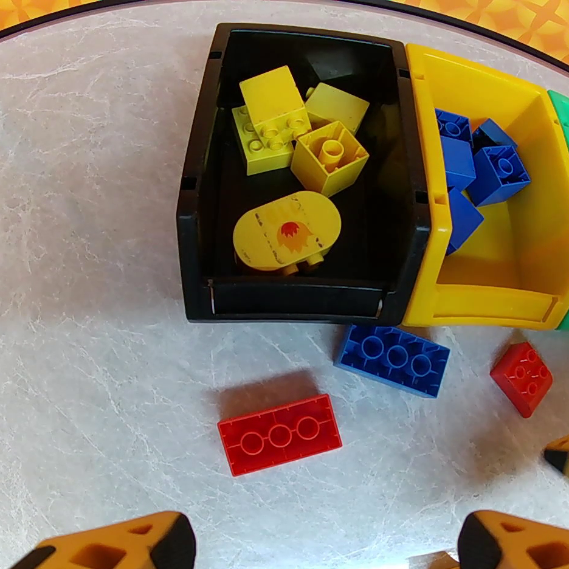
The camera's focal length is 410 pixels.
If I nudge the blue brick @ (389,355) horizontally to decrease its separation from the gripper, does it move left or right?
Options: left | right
left
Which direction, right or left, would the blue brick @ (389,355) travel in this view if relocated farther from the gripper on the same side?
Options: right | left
right
